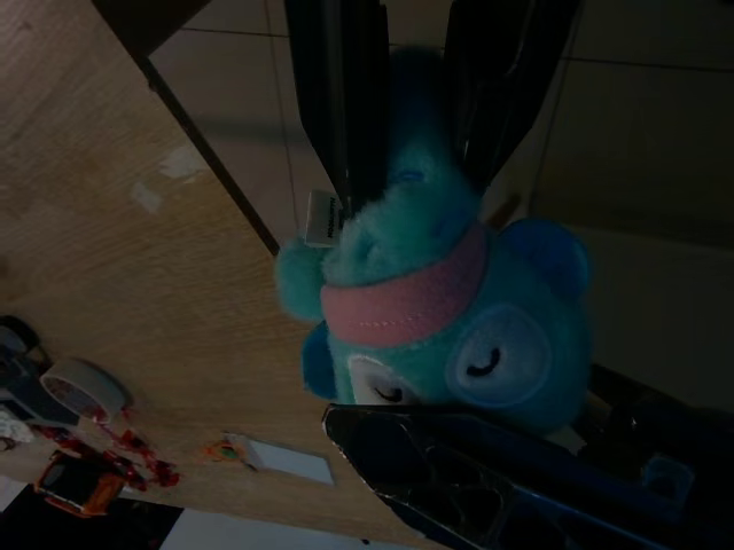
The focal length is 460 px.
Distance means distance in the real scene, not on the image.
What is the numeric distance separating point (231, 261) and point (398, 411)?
218mm

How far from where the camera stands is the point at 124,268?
12.90 inches

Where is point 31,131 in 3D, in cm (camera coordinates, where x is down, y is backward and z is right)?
(-8.6, -26.1, -19.4)

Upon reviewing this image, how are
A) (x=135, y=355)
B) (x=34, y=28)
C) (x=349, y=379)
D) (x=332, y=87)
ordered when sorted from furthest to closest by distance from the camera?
(x=135, y=355) > (x=34, y=28) > (x=349, y=379) > (x=332, y=87)

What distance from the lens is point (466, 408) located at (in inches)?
3.30

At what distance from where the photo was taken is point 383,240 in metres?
0.07

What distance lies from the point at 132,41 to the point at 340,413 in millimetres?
202

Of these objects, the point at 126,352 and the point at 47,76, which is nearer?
the point at 47,76

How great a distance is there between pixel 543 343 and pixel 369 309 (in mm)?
32

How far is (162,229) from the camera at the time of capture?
11.16 inches

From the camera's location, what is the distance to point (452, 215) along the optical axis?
0.241 ft

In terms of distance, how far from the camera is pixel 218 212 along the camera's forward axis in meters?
0.26

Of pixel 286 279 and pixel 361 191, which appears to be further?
pixel 286 279

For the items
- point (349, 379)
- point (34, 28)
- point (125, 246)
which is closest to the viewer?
point (349, 379)

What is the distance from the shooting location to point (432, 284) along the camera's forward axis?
74 millimetres

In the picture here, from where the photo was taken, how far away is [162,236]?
0.29 metres

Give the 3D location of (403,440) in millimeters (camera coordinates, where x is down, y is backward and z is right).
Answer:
(32, -89, 7)

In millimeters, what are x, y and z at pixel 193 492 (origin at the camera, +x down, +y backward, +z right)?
(309, -657, -254)

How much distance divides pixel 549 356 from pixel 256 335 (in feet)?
0.89

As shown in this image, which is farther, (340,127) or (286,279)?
(286,279)

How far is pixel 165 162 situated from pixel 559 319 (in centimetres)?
22.6

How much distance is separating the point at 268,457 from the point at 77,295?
244 millimetres

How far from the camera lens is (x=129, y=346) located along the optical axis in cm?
41.2
